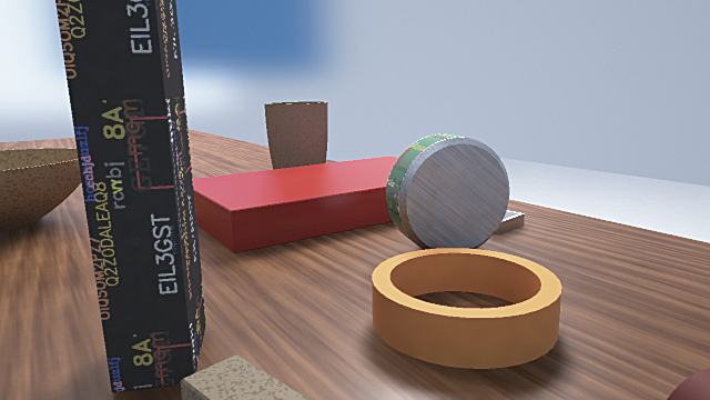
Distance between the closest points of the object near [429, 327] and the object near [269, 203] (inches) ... 5.1
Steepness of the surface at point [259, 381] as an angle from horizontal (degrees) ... 0
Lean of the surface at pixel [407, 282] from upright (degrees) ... 0
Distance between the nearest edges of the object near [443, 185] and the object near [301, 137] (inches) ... 9.7
